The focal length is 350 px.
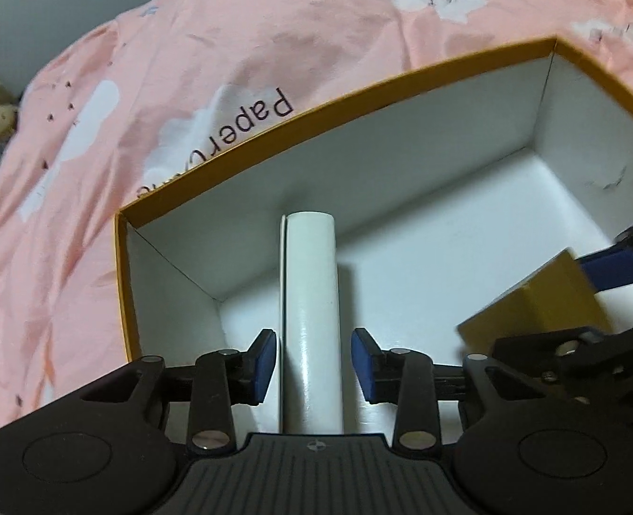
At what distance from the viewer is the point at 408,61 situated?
26.9cm

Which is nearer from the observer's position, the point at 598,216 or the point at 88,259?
the point at 598,216

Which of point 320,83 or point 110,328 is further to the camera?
point 320,83

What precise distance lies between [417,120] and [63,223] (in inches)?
13.52

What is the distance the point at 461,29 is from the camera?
255mm

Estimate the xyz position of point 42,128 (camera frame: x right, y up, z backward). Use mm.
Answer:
(-450, 209, -419)

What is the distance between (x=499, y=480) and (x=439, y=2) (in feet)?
1.564

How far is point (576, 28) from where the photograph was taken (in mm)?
251

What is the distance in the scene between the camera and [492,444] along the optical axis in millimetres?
54

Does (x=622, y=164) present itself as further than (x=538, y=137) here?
No

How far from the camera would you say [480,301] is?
8.70 inches

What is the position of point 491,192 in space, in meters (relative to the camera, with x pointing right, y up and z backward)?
(0.137, 0.051, -0.250)

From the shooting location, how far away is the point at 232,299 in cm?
24.8

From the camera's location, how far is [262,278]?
0.250 m

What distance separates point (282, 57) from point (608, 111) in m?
0.270

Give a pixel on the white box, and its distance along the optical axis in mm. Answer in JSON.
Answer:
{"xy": [312, 316], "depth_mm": 163}

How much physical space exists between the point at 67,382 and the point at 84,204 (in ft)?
0.578

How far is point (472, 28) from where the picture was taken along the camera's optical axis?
0.254m
